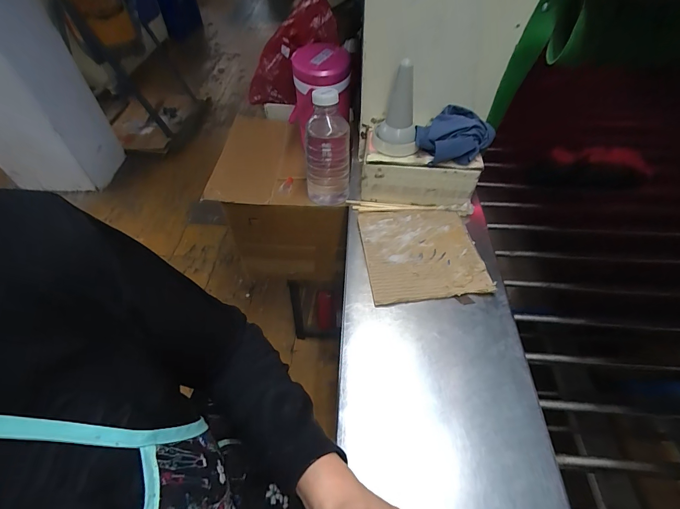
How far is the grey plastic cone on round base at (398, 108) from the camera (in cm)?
54.9
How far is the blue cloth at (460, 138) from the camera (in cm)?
56.7
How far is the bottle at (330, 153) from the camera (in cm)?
69.0
